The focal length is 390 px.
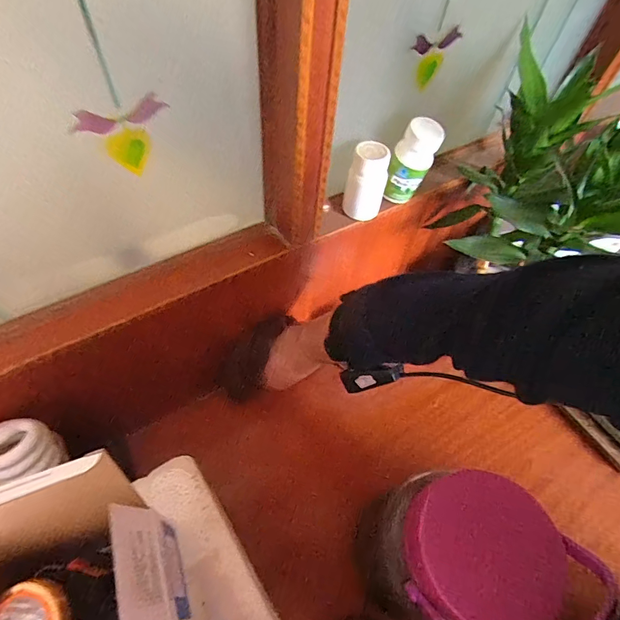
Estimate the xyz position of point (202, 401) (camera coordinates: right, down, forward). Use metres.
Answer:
(-0.164, 0.139, 0.581)

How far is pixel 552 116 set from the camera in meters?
0.485

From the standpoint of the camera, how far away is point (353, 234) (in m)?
0.542

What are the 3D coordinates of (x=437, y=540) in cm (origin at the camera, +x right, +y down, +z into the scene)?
(10.3, 18.6, 31.0)

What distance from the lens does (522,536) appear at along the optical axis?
12.36 inches

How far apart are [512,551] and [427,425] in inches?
11.22

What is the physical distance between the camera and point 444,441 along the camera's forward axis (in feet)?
1.914

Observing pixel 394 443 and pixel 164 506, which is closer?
pixel 164 506

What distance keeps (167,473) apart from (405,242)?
1.408 feet

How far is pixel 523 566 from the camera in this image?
0.301 metres

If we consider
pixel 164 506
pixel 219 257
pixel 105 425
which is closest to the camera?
pixel 164 506

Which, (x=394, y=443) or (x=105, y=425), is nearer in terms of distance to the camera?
(x=105, y=425)

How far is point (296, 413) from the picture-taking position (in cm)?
61.1

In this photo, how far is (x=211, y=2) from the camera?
11.73 inches

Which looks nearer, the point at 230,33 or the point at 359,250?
the point at 230,33

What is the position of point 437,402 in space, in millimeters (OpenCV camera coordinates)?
(194, 143, 600)

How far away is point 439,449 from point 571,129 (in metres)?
0.438

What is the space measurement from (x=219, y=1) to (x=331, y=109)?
0.110 meters

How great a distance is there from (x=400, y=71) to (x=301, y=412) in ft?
1.516

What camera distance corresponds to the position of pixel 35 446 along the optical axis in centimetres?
35.7

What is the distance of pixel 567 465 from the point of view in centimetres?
56.4

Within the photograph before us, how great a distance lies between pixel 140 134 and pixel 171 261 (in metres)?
0.133

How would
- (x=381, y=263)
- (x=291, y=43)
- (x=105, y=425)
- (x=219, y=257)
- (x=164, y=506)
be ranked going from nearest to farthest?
(x=291, y=43)
(x=164, y=506)
(x=219, y=257)
(x=105, y=425)
(x=381, y=263)
